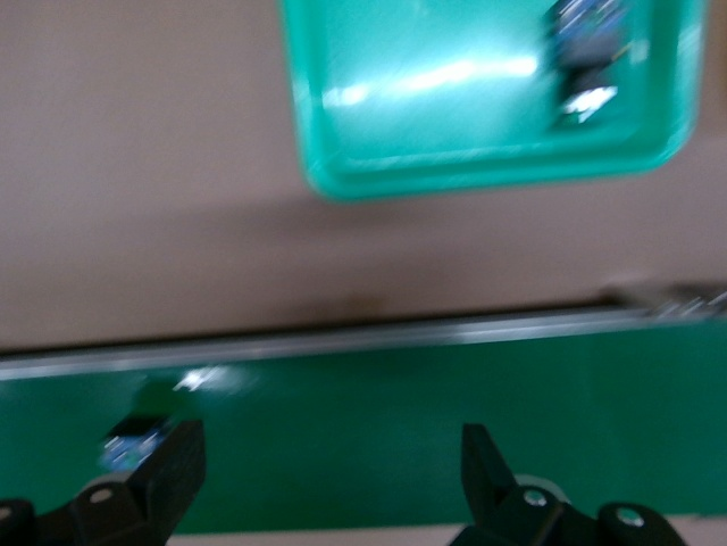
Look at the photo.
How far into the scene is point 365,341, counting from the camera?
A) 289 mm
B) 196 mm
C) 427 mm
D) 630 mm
A)
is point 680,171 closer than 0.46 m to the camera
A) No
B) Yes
B)
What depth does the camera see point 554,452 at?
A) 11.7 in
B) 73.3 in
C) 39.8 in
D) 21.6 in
A)
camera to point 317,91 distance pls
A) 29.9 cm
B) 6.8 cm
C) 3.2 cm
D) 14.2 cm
A)
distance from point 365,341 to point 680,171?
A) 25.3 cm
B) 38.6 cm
A)
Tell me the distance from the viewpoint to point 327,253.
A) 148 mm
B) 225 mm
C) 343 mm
C)
